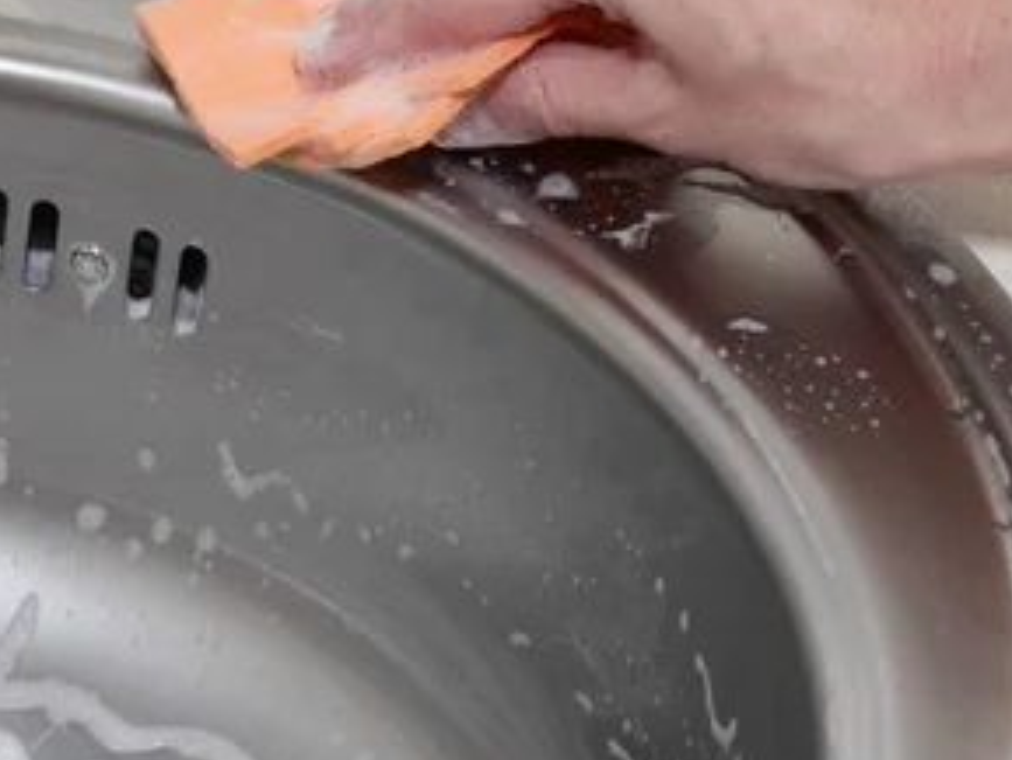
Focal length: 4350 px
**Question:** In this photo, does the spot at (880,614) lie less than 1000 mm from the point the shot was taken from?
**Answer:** Yes

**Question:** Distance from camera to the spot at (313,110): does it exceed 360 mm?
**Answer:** Yes

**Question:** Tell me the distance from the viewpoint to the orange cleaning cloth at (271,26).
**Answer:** Looks like 901 mm.

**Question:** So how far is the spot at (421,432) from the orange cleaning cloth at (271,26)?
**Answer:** About 92 mm.

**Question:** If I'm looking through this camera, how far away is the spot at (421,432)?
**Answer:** Looks like 918 mm.

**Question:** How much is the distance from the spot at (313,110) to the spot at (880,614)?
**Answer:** Roughly 165 mm.

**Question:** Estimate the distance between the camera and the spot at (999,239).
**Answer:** Roughly 883 mm.

